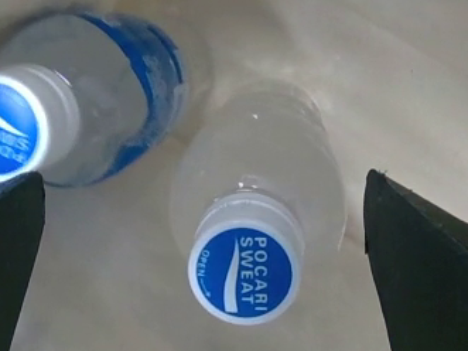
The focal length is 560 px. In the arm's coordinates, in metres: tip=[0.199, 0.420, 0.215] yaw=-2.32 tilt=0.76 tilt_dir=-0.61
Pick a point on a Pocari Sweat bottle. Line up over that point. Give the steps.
Pocari Sweat bottle: pixel (259, 169)
Spot straight below the gripper: (218, 159)
Offset right in the picture ≈ 0.014 m
Offset up in the picture ≈ -0.002 m
Picture right, in the arm's axes = (cos(yaw), sin(yaw)) = (cos(-2.32), sin(-2.32)) = (-0.681, -0.732)
Picture up, in the arm's axes = (-sin(yaw), cos(yaw)) = (0.732, -0.681)
Move = offset right × picture right + offset up × picture up = 0.014 × (-0.681, -0.732) + (-0.002) × (0.732, -0.681) = (-0.011, -0.009) m
Goal = tip + move = (0.199, 0.420) + (-0.011, -0.009) = (0.188, 0.411) m
Length of the move = √((-0.011)² + (-0.009)²) = 0.014 m
Lined up before the move (within 0.02 m)? 0.014 < 0.02, so yes
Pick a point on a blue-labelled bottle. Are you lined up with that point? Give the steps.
Blue-labelled bottle: pixel (75, 112)
Spot straight below the gripper: (218, 159)
Offset right in the picture ≈ -0.038 m
Offset up in the picture ≈ 0.018 m
Picture right, in the arm's axes = (cos(yaw), sin(yaw)) = (cos(-2.32), sin(-2.32)) = (-0.681, -0.732)
Picture up, in the arm's axes = (-sin(yaw), cos(yaw)) = (0.732, -0.681)
Move = offset right × picture right + offset up × picture up = -0.038 × (-0.681, -0.732) + 0.018 × (0.732, -0.681) = (0.039, 0.016) m
Goal = tip + move = (0.199, 0.420) + (0.039, 0.016) = (0.238, 0.436) m
Length of the move = √(0.039² + 0.016²) = 0.042 m
Lined up (within 0.02 m)? 0.042 ≥ 0.02, so no
